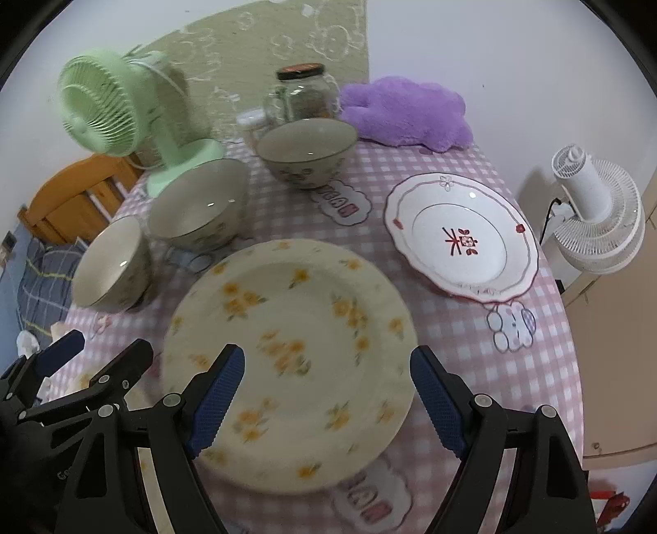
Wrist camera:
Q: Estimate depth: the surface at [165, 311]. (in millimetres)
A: 237 mm
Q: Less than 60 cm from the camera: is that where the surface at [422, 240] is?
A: yes
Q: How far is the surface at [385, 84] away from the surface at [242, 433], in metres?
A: 0.479 m
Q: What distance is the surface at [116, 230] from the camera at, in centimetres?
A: 22.9 cm
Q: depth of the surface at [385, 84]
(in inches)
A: 12.0 in
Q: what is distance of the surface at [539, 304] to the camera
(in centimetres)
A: 20.0 cm
